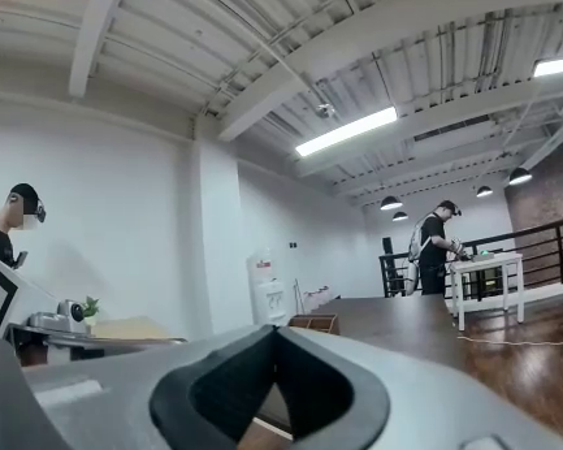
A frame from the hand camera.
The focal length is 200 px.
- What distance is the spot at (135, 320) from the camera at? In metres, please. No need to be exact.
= 1.3
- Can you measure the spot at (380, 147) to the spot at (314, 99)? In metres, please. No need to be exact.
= 1.3
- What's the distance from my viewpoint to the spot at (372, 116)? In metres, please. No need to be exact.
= 1.7
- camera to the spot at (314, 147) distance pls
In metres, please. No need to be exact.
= 2.2
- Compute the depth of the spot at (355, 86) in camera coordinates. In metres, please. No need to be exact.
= 2.0
